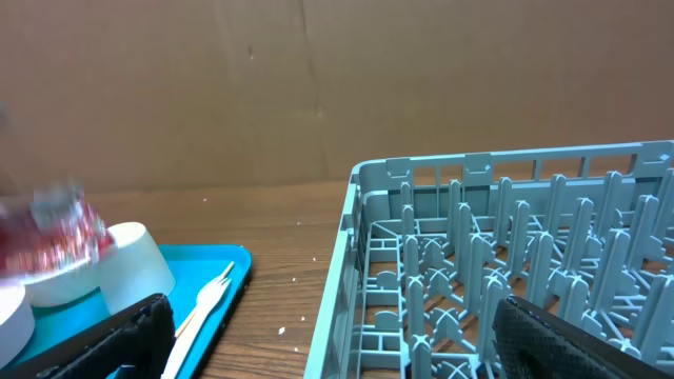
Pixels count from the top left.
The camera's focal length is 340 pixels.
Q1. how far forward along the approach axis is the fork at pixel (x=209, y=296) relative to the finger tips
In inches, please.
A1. 8.5

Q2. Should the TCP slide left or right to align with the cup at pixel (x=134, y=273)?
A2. left

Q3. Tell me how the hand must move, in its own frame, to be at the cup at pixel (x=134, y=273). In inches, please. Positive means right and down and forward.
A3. -8.5, +6.4, +8.7

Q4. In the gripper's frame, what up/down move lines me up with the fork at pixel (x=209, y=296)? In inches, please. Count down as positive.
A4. +7.5

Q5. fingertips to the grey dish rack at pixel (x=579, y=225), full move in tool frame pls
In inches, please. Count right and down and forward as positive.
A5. +9.1, +3.7, +8.1

